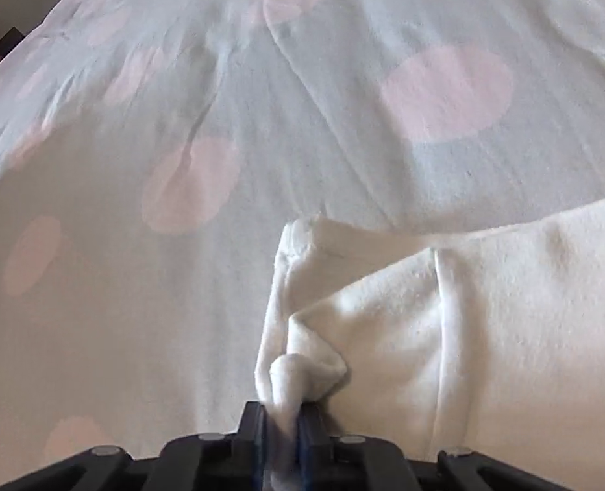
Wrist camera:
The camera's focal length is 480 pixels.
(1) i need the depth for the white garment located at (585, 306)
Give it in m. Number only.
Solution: 0.119
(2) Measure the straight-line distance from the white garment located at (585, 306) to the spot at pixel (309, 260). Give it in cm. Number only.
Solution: 9.1
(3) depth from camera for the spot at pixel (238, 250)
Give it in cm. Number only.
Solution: 23.6
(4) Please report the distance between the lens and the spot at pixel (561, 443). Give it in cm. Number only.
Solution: 11.1
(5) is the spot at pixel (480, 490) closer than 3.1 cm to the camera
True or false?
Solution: False
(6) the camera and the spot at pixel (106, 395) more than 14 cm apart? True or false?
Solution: True
